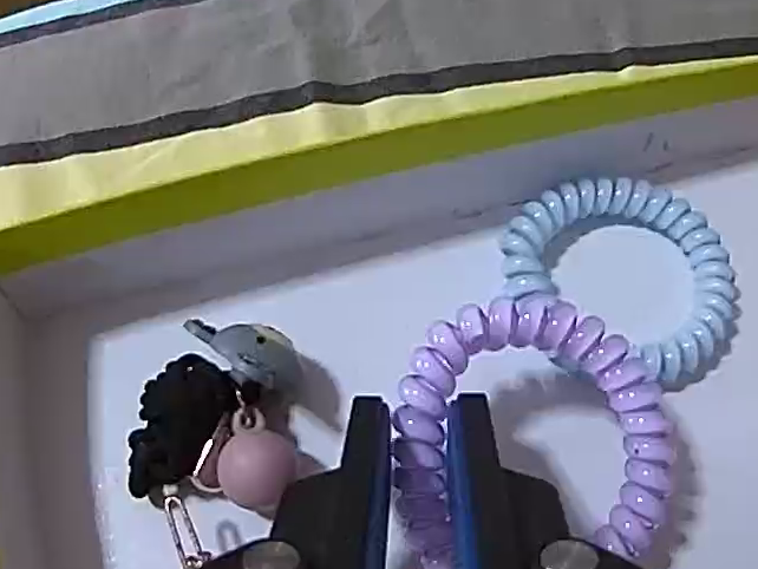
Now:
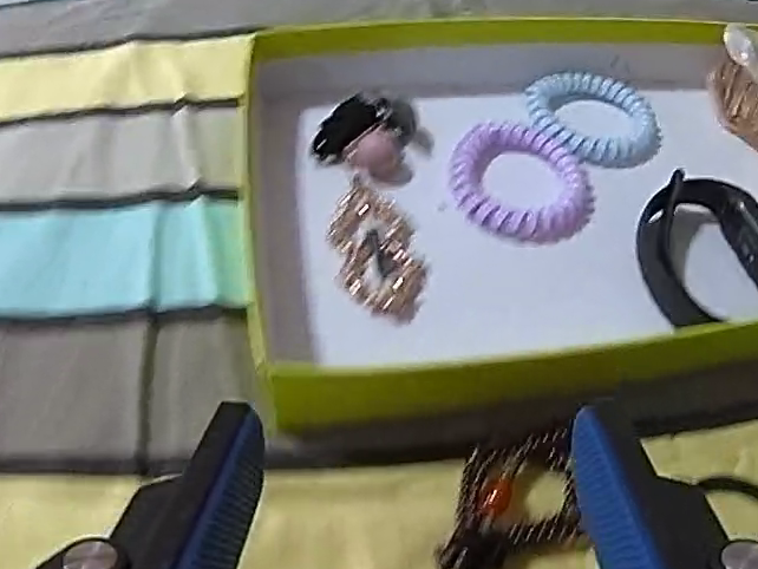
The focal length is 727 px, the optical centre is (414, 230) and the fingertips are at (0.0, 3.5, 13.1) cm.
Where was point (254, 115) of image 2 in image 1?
out of view
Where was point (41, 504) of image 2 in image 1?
out of view
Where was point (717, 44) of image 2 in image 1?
out of view
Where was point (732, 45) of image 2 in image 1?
out of view
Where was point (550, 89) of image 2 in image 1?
[548, 221]
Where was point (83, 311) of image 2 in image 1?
out of view
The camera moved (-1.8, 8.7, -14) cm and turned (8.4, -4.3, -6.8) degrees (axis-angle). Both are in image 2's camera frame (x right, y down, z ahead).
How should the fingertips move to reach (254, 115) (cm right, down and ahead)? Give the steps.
In image 1: out of view, so can't triangulate
Estimated depth ≈ 25.4 cm
Right of the camera = (x − centre x) × depth / focal length = (254 − 414) × 25.4 / 727 = -5.6 cm
Down from the camera = (y − centre y) × depth / focal length = (115 − 230) × 25.4 / 727 = -4.0 cm
From the fingertips = (right, down, depth) − fingertips = (-5.6, -4.0, 25.4) − (0.0, 3.5, 13.1) = (-5.6, -7.5, 12.3) cm
If I closed now, would that point be between the fingertips? no
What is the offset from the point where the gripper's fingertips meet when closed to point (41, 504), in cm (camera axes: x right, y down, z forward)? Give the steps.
In image 1: out of view, so can't triangulate
Estimated depth ≈ 17.5 cm
Right of the camera ≈ -10.5 cm
Down from the camera ≈ 7.7 cm
From the fingertips = (right, down, depth) − fingertips = (-10.5, 7.7, 17.5) − (0.0, 3.5, 13.1) = (-10.5, 4.2, 4.4) cm
If I closed now, would that point be between the fingertips? no
